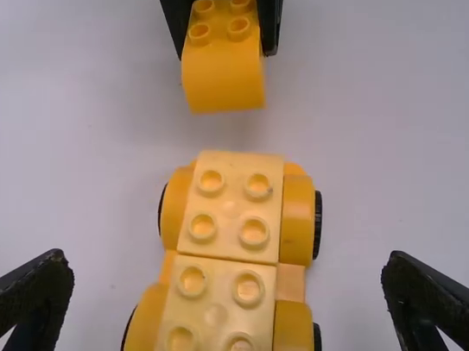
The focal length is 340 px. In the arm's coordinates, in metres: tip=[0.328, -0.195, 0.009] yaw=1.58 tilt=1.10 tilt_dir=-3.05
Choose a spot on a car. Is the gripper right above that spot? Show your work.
Car: at (232, 247)
Going straight down, the gripper lands at: (229, 276)
Gap right in the picture ≈ 0.002 m
Gap up in the picture ≈ 0.009 m
Picture right, in the arm's axes = (cos(yaw), sin(yaw)) = (cos(1.58), sin(1.58)) = (-0.009, 1.000)
Picture up, in the arm's axes = (-sin(yaw), cos(yaw)) = (-1.000, -0.009)
Move = gap right × picture right + gap up × picture up = 0.002 × (-0.009, 1.000) + 0.009 × (-1.000, -0.009) = (-0.009, 0.002) m
New position = tip + move = (0.328, -0.195) + (-0.009, 0.002) = (0.319, -0.193) m
Length of the move = √((-0.009)² + 0.002²) = 0.009 m
Lined up (within 0.02 m)? 0.009 < 0.02, so yes
